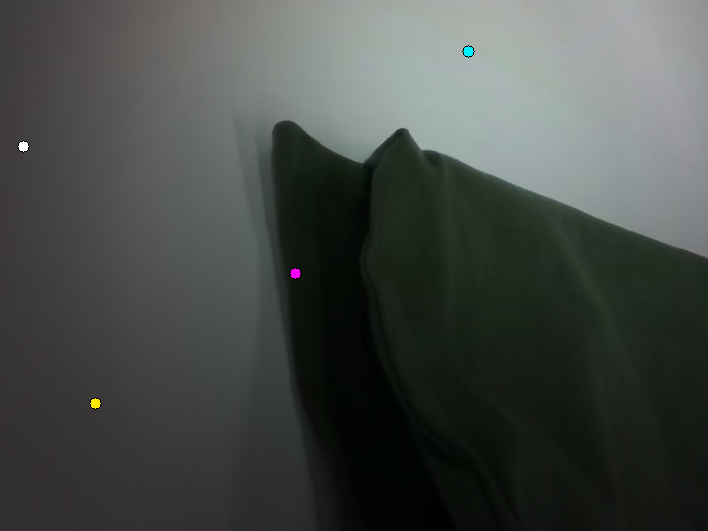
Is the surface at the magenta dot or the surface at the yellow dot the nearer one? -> The surface at the yellow dot, I think.
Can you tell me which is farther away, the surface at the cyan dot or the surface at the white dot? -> The surface at the cyan dot is more distant.
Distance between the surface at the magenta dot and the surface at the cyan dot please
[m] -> My estimate is 0.22 m.
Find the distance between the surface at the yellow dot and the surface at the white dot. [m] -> About 0.08 m apart.
